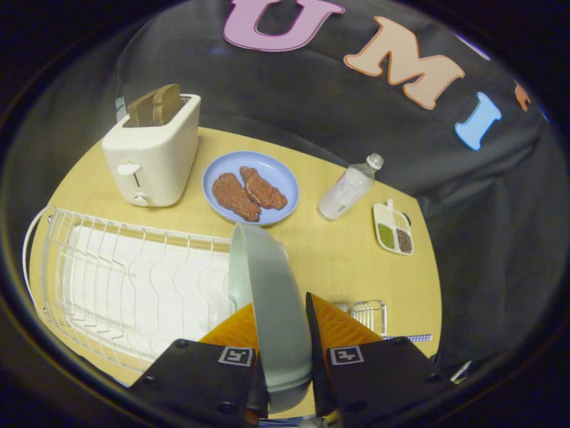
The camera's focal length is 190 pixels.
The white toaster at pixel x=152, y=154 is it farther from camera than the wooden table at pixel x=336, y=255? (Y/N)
N
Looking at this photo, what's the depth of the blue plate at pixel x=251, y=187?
39.9 cm
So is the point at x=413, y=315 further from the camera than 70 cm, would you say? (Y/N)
N
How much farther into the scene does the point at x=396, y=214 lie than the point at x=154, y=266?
25.6 cm
